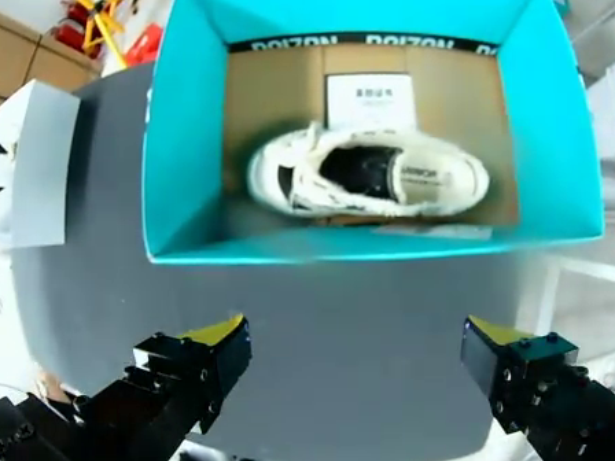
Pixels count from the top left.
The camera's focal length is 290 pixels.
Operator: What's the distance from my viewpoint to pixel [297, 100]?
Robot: approx. 34.6 centimetres
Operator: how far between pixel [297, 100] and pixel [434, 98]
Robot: approx. 17.6 centimetres
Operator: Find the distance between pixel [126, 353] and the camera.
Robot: approx. 41.9 centimetres
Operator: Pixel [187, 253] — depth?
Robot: approx. 24.3 centimetres
